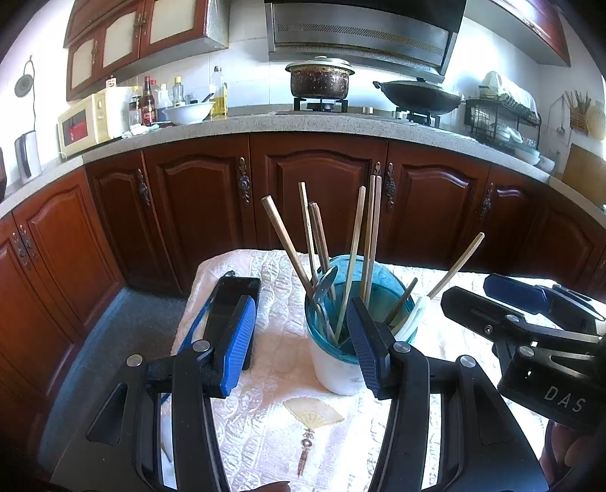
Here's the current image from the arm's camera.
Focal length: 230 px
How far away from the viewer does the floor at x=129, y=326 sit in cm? About 86.5 centimetres
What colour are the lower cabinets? Reddish brown
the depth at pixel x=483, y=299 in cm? About 9.1 centimetres
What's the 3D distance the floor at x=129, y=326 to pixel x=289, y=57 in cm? About 151.0 centimetres
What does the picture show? Black grippers with blue pads reach over a cloth-covered table holding a container of chopsticks and utensils, with a kitchen counter and stove behind.
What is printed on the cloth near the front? A hand fan with a hanging tassel is printed on it.
